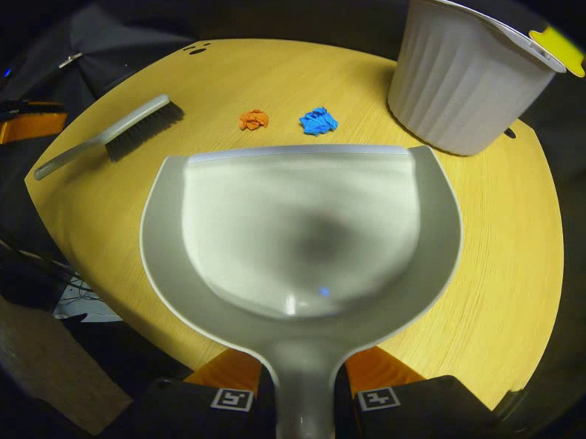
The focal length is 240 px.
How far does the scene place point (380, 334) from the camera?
106mm

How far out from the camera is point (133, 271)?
221 millimetres

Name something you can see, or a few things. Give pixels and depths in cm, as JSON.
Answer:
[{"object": "broom", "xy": [123, 132], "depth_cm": 25.9}, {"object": "white ribbed garbage bin", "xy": [457, 88], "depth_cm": 16.8}, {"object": "grey dustpan", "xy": [301, 230], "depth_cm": 17.4}]

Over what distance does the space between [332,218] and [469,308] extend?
0.19 m

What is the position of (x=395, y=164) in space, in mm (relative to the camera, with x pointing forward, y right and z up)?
(176, 83, 52)

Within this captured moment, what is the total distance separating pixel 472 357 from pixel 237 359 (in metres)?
0.25

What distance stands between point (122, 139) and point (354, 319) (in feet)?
1.26

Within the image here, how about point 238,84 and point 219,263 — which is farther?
point 238,84

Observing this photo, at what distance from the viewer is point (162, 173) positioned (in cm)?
16.6

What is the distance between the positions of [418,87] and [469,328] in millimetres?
321

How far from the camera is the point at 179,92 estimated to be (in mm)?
367

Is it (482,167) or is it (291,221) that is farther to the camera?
(482,167)

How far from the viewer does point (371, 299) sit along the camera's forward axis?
0.475ft

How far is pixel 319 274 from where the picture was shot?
161mm

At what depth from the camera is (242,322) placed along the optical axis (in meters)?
0.14

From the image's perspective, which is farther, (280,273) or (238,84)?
(238,84)

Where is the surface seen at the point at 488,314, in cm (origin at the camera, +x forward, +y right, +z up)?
(17.8, 21.9, -12.0)

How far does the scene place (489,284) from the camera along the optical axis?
0.637 feet
